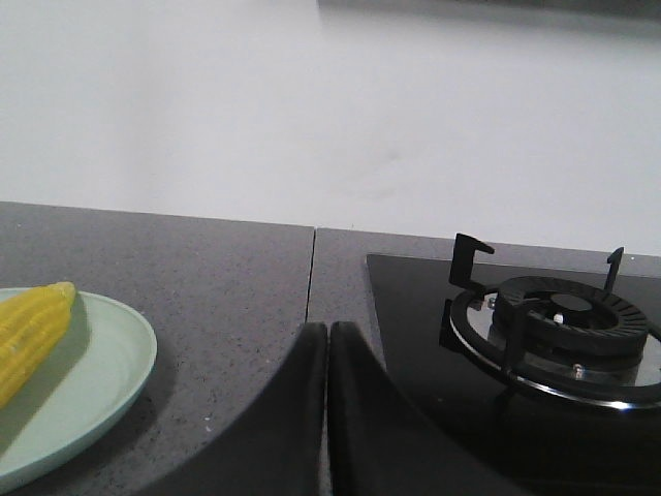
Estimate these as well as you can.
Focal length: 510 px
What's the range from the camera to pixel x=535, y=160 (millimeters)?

654

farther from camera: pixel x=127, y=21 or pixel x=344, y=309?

pixel x=127, y=21

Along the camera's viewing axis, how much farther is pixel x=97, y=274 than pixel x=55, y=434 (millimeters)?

203

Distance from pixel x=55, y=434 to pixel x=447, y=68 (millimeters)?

538

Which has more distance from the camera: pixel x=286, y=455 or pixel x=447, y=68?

pixel x=447, y=68

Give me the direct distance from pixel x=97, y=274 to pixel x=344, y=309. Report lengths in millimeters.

226

